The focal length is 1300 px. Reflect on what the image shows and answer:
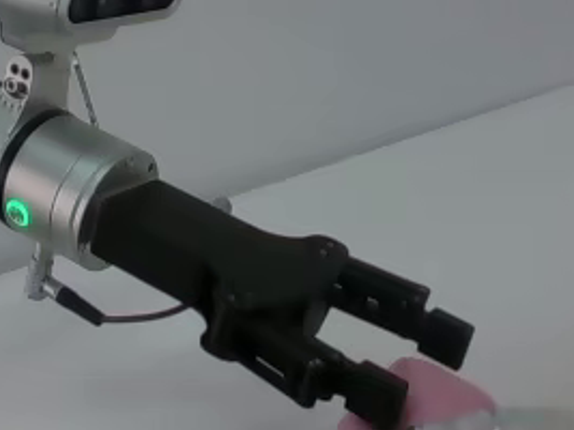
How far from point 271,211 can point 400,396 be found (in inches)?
14.77

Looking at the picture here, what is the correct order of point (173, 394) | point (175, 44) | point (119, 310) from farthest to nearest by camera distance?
point (175, 44)
point (119, 310)
point (173, 394)

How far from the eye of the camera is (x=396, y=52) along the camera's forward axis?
92.0 cm

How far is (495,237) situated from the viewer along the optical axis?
2.358 feet

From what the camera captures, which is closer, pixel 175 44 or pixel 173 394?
pixel 173 394

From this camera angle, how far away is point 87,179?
0.503 meters

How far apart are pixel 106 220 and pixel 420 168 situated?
0.388 m

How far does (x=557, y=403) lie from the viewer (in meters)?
0.545

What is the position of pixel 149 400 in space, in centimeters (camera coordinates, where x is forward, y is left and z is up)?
(63.4, 6.7, -9.0)

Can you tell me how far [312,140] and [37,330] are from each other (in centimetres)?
26.2

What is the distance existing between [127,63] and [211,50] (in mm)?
59

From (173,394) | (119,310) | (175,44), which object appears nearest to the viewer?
(173,394)

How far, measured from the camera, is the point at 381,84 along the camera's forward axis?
36.39 inches

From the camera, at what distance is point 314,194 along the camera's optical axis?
86.0 cm

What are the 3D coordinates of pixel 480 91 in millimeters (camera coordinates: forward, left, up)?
(944, -137, 88)

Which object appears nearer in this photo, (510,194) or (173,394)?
(173,394)

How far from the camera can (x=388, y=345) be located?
2.074 feet

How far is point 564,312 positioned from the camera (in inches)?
24.29

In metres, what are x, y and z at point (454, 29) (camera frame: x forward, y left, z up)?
(0.926, -0.117, 0.131)

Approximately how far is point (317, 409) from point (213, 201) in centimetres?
33.0

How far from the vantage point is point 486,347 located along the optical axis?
602 millimetres

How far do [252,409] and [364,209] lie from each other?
236mm

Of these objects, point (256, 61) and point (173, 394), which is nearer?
point (173, 394)
